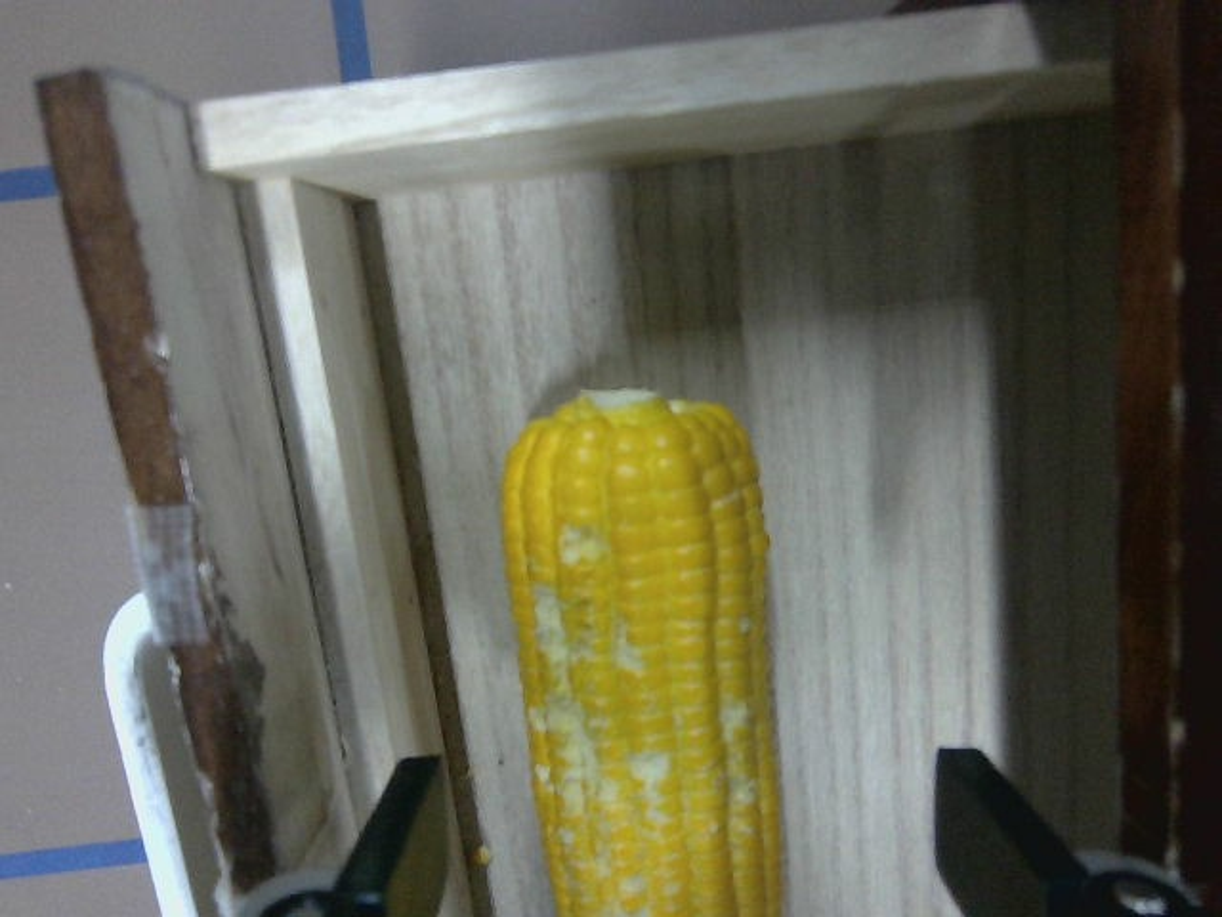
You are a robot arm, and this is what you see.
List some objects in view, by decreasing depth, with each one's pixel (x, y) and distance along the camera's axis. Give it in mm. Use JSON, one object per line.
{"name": "wooden drawer", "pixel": [904, 253], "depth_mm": 187}
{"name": "yellow corn cob", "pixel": [636, 539], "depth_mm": 146}

